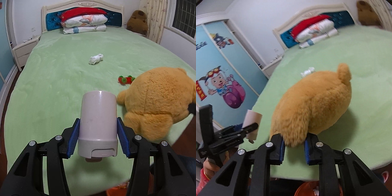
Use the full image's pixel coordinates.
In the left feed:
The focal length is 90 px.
Operator: how far away is the green bed at (53, 84) from pixel (66, 47)
Robot: Approx. 0.447 m
Operator: If I'm looking through this camera, how far away is pixel (46, 115)?
Robot: Approx. 0.222 m
Operator: What's the depth of pixel (116, 161) in this frame?
Robot: Approx. 0.169 m
